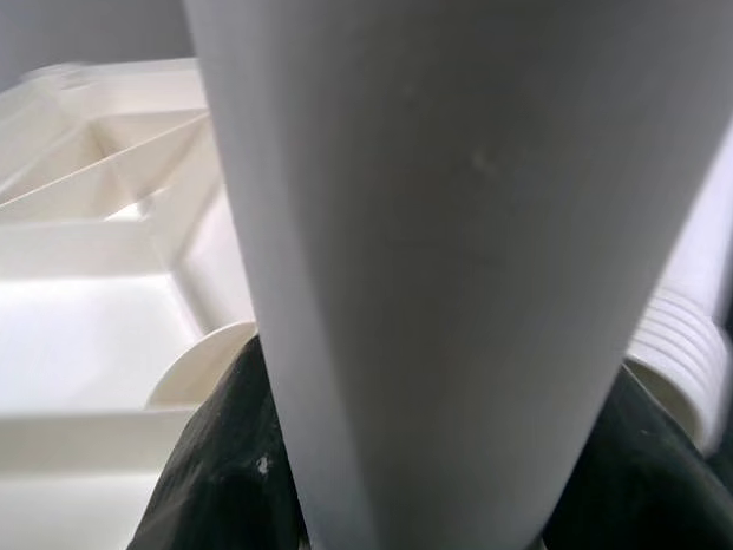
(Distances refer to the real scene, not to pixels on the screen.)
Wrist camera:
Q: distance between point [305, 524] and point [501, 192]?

1.9 in

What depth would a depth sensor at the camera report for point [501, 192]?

1.9 in

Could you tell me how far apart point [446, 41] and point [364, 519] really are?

2.1 in

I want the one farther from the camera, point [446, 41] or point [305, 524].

Point [305, 524]

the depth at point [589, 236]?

2.1 in

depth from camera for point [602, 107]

1.8 in

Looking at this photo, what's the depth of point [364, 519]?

2.3 in

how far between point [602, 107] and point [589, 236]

0.5 in

